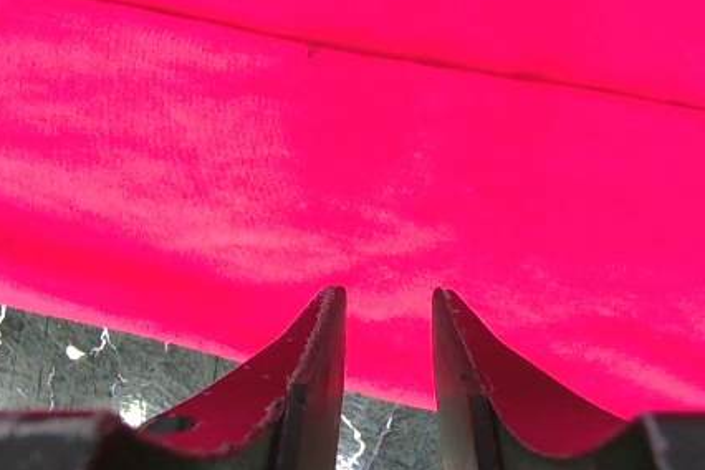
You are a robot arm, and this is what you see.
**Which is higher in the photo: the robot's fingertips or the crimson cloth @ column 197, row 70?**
the crimson cloth @ column 197, row 70

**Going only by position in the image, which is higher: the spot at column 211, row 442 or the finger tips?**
the finger tips

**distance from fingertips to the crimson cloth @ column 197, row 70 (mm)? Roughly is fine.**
91mm

